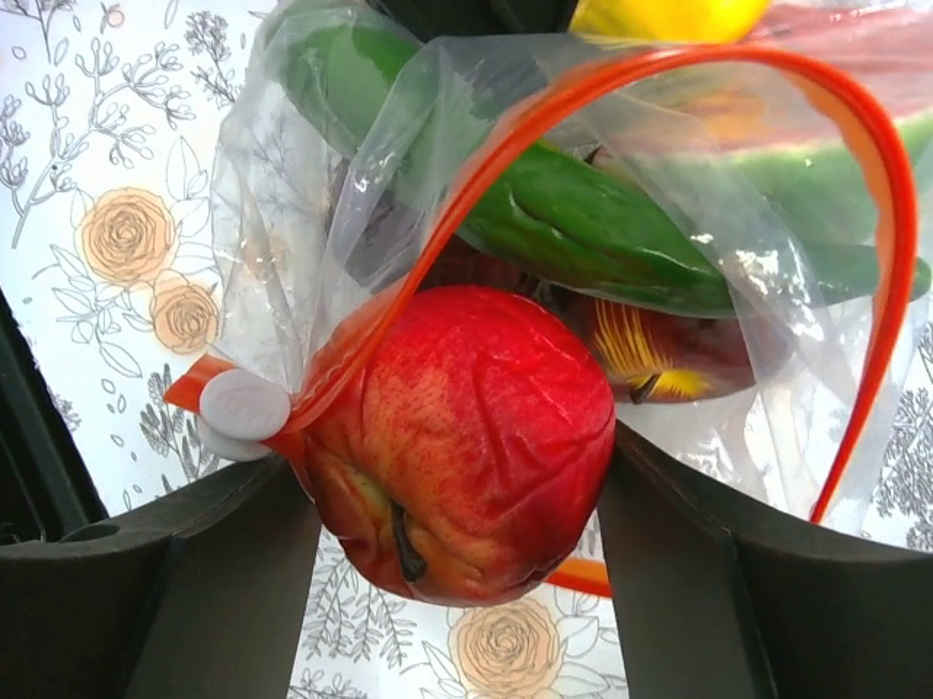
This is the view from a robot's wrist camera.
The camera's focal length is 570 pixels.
**Question:** Side of the food near (664, 364) with respect to the end effector: left or right?
**Answer:** Right

**Question:** what's the forward distance to the food near (664, 364) from the fingertips along the gripper's axis
**Answer:** 1.5 centimeters

**Question:** Distance, please: fingertips to the red apple near (467, 423).
**Answer:** 4.1 centimeters

